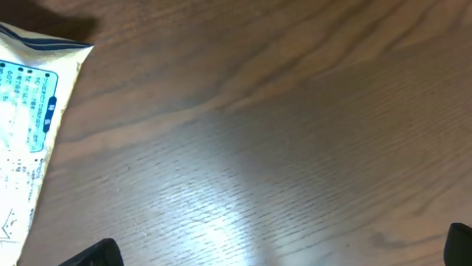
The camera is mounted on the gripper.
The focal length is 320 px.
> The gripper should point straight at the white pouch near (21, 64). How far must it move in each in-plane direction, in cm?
15.8 to the left, 3.4 up
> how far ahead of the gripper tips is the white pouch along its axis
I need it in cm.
12.5
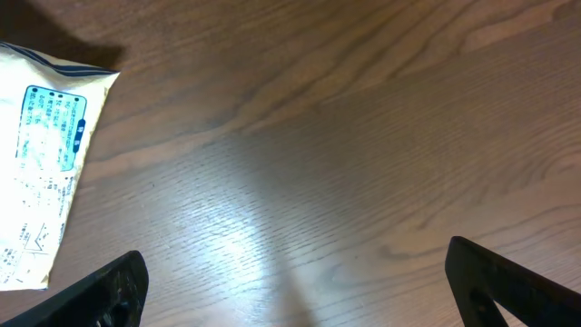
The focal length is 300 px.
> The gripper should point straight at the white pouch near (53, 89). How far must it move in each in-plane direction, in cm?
15.8 to the left, 3.4 up
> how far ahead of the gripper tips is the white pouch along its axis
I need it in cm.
12.5
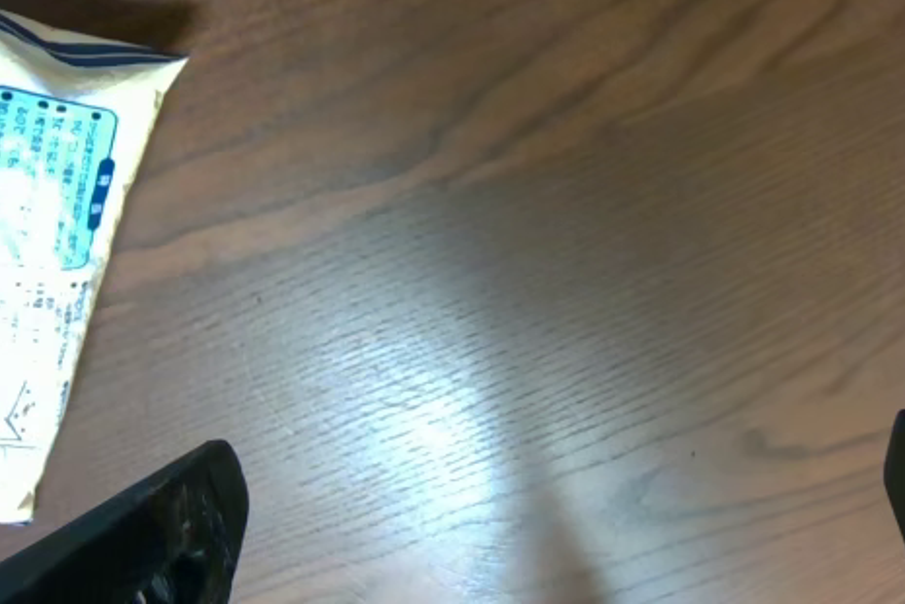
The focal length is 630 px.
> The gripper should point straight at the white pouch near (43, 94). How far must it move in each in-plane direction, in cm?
15.8 to the left, 3.4 up
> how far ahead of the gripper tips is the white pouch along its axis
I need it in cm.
12.5
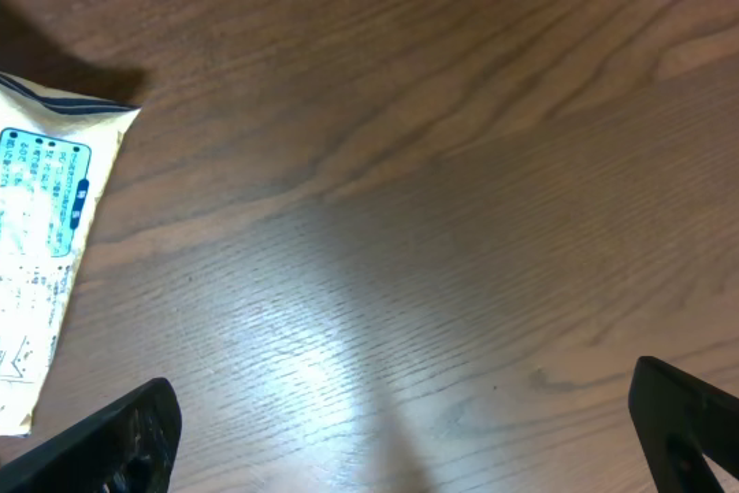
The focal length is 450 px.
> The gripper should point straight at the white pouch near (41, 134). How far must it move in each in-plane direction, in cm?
15.7 to the left, 3.4 up
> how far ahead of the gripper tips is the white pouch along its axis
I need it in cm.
12.5
